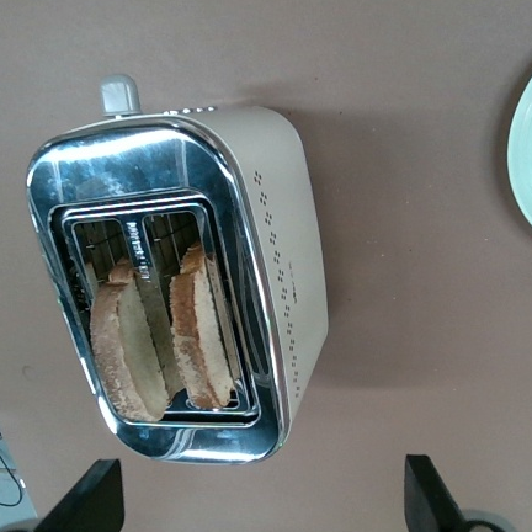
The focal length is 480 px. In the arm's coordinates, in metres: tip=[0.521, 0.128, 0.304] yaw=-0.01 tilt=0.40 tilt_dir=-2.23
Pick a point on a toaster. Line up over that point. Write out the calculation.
Toaster: pixel (270, 245)
Where the gripper would land: (367, 223)
Offset right in the picture ≈ -0.046 m
Offset up in the picture ≈ 0.025 m (measured parallel to the ground, though from here the point appears below the landing spot)
Picture right, in the arm's axes = (cos(yaw), sin(yaw)) = (cos(-0.01), sin(-0.01)) = (1.000, -0.010)
Picture up, in the arm's axes = (-sin(yaw), cos(yaw)) = (0.010, 1.000)
Move = offset right × picture right + offset up × picture up = -0.046 × (1.000, -0.010) + 0.025 × (0.010, 1.000) = (-0.046, 0.025) m
New position = tip + move = (0.521, 0.128) + (-0.046, 0.025) = (0.475, 0.153) m
Length of the move = √((-0.046)² + 0.025²) = 0.052 m
Lined up before moving (within 0.02 m)? 0.052 ≥ 0.02, so no
